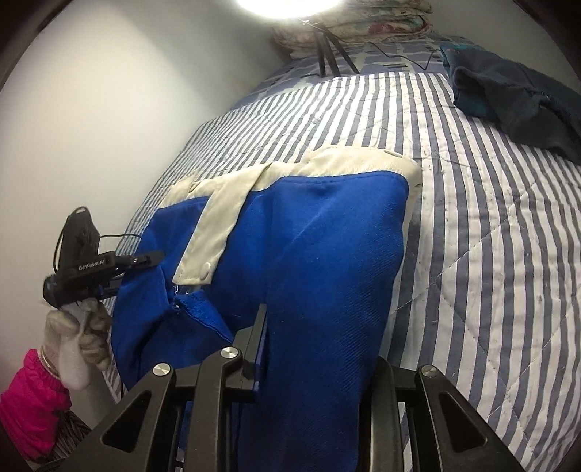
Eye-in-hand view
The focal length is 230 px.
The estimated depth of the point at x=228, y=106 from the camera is 69.4 cm.
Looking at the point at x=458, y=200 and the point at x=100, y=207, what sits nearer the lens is the point at x=458, y=200.
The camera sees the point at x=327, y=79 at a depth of 43.9 cm.
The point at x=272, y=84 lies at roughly 64.3 cm from the camera.
